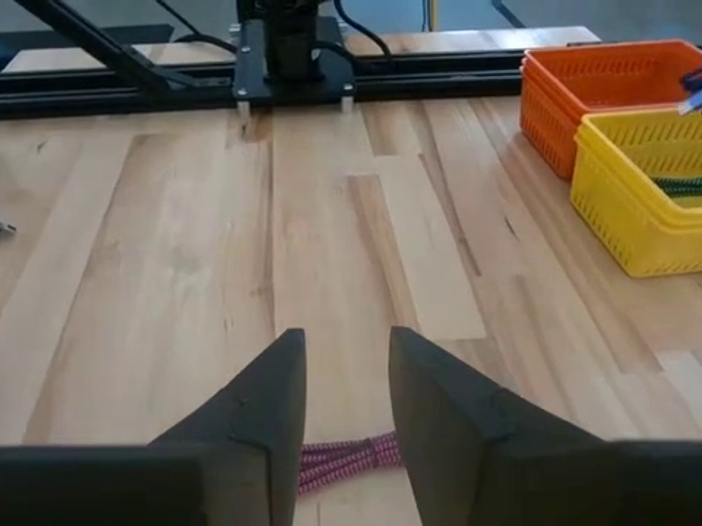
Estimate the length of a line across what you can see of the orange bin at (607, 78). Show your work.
Physical size ≈ 14.1 cm
Edge pixels: (524, 132), (656, 40)
Size in the image = √((656 − 524)² + (132 − 40)²) = 161 px
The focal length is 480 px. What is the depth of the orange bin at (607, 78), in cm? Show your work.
Depth = focal length × physical size / size in the image = 480 × 14.1 / 161 = 42.0 cm
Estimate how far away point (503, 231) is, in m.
0.363
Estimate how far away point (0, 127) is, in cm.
48.7
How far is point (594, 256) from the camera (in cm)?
34.3
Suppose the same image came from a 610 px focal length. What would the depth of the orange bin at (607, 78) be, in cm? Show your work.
Depth = focal length × physical size / size in the image = 610 × 14.1 / 161 = 53.4 cm
